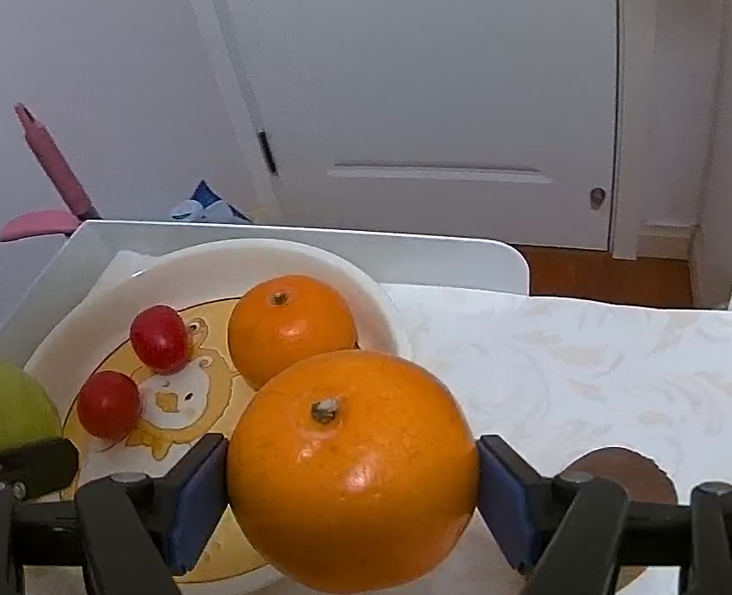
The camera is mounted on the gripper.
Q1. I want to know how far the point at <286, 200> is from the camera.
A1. 152.7 cm

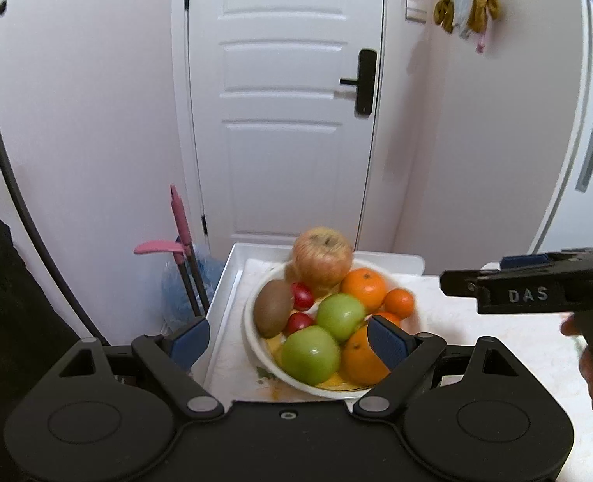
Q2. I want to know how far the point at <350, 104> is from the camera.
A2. 104.5 cm

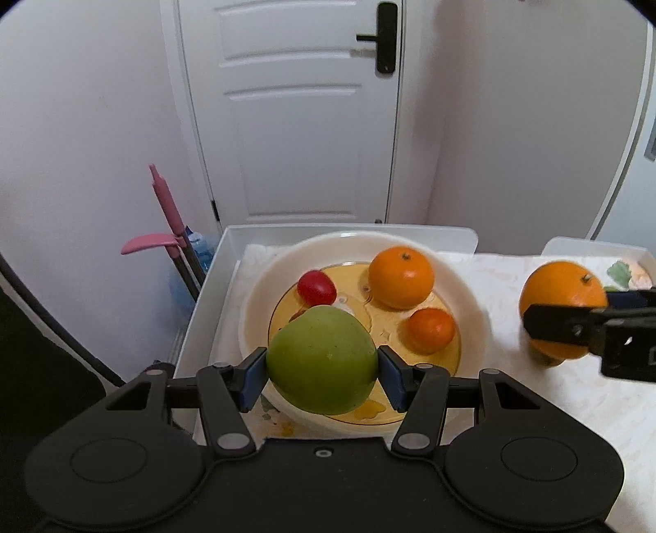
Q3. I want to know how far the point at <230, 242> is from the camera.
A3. 30.0 cm

